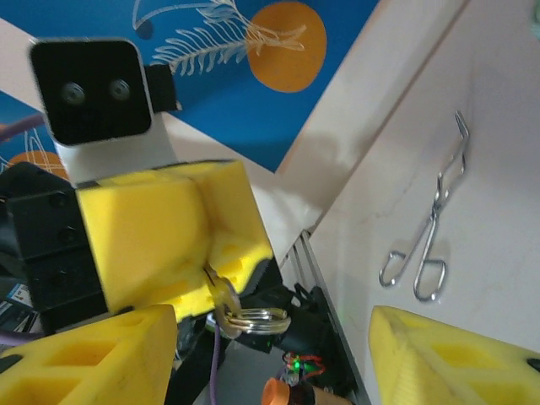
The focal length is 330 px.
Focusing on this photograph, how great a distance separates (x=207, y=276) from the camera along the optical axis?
0.092 metres

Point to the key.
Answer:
(221, 291)

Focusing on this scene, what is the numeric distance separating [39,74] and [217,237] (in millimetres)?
109

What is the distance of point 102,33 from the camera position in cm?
61.7

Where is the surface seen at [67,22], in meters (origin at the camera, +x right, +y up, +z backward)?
(-0.374, 0.335, -0.609)

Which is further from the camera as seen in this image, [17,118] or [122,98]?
[17,118]

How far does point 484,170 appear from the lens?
0.352 m

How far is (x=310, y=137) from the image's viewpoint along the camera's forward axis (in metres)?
0.695

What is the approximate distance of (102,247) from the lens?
0.082 metres

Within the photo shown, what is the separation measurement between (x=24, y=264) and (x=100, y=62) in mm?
87

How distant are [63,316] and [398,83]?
69.9cm

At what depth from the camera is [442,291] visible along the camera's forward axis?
0.324 metres

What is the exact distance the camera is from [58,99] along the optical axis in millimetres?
134

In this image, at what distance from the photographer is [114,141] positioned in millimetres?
151

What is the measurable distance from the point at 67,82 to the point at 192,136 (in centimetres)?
56.4

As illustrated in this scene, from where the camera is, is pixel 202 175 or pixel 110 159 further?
pixel 110 159

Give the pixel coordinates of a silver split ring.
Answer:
(254, 321)

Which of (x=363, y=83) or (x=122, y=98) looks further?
(x=363, y=83)

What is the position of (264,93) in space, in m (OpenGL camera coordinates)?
(-0.008, 0.219, -0.663)
